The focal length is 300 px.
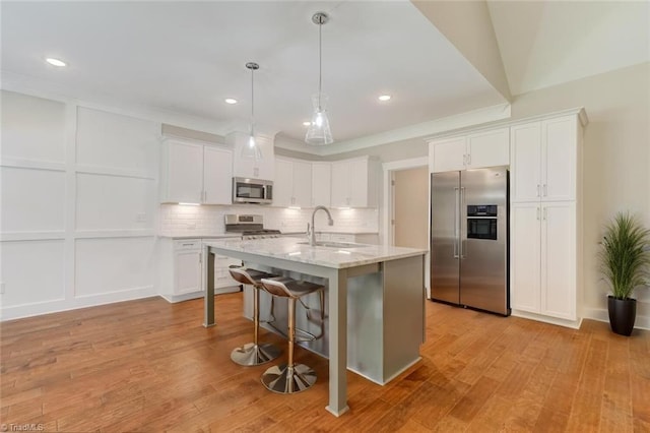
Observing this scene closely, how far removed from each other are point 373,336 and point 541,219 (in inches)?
104

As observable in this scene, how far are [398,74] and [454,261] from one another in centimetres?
253

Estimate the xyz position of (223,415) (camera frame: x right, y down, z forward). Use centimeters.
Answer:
(-63, 123, 187)

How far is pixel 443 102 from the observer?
4074 millimetres

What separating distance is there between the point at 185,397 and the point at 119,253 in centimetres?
310

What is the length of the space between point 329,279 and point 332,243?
47.7 inches

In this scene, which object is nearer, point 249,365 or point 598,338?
point 249,365

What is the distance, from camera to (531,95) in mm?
4008

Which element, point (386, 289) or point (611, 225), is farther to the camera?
point (611, 225)

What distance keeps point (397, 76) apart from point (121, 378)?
3798mm

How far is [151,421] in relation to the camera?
5.92ft

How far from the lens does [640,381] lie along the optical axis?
223 cm

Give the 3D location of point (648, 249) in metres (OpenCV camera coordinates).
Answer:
(3.45, 0.35, 3.21)

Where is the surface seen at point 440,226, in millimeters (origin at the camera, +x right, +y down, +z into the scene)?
(1648, 138, 4297)

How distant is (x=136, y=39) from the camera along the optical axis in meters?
2.71

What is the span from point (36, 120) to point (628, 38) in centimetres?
692

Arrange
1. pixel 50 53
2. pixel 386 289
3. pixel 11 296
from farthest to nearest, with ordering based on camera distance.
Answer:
pixel 11 296
pixel 50 53
pixel 386 289

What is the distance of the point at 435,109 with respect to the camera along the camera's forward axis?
4344 millimetres

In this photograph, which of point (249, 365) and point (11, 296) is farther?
point (11, 296)

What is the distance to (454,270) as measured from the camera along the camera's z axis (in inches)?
163

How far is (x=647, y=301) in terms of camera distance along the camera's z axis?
329 centimetres

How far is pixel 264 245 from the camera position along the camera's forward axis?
9.53ft

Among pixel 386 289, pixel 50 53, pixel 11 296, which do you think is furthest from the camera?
pixel 11 296
